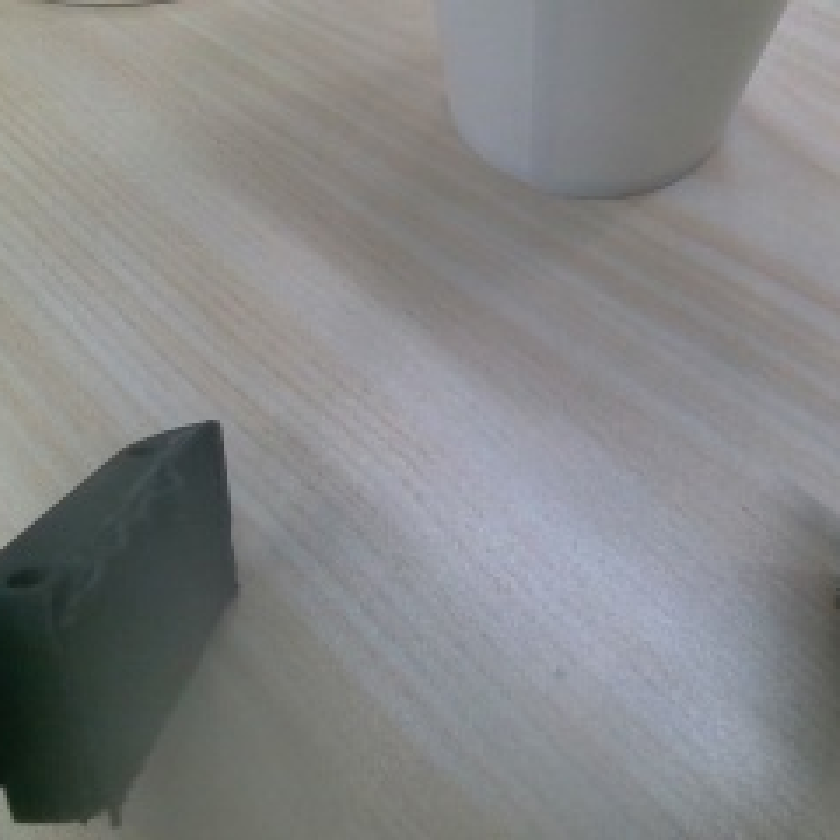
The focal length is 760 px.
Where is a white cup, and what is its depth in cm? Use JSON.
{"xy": [607, 89], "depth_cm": 12.1}
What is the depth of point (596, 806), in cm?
9.1
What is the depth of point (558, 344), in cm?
12.3
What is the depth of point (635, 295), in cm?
12.8
